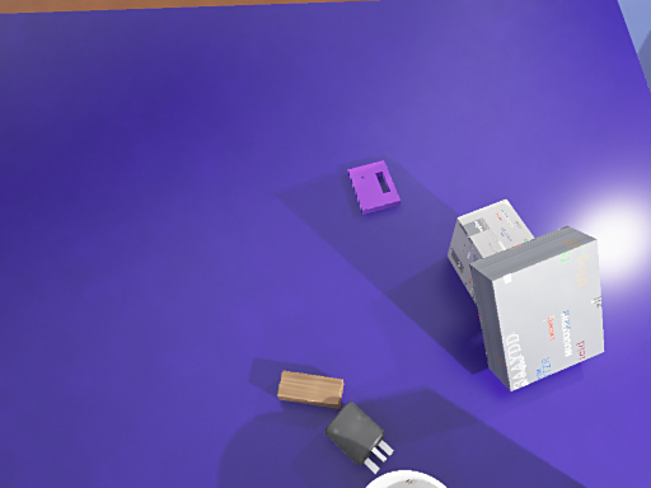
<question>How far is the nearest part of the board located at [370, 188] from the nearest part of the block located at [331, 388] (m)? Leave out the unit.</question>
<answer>0.221</answer>
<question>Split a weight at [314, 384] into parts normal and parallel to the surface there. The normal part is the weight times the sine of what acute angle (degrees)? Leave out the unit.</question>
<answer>90</answer>
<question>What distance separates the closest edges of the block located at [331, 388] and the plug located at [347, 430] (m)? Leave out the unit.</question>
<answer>0.006</answer>
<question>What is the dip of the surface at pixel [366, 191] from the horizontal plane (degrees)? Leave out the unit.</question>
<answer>0</answer>
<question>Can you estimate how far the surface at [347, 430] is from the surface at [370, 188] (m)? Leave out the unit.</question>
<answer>0.309</answer>
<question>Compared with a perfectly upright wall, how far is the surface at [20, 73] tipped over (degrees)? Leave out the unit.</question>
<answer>90</answer>
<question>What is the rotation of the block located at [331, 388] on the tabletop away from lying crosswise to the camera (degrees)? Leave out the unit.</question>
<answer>10</answer>
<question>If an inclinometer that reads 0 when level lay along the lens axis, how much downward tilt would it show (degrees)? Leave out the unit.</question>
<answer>59</answer>
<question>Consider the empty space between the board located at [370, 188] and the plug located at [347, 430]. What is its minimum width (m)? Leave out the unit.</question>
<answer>0.244</answer>
